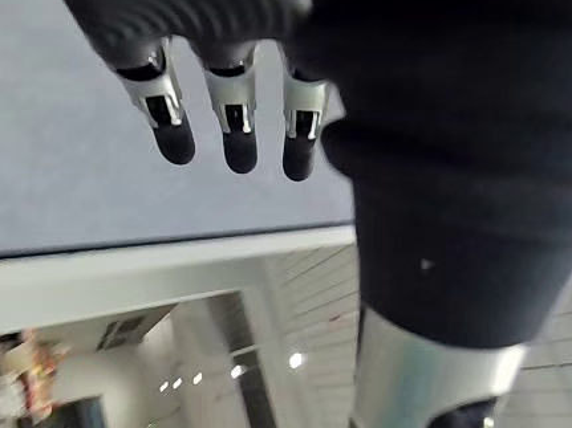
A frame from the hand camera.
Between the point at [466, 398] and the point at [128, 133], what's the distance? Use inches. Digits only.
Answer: 18.7
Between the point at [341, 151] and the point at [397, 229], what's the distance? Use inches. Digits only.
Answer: 0.6
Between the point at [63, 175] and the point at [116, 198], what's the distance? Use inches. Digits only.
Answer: 2.1
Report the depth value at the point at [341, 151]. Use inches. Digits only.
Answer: 2.4
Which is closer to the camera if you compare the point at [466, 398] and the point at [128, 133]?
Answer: point at [466, 398]
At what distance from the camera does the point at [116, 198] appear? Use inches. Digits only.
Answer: 17.1
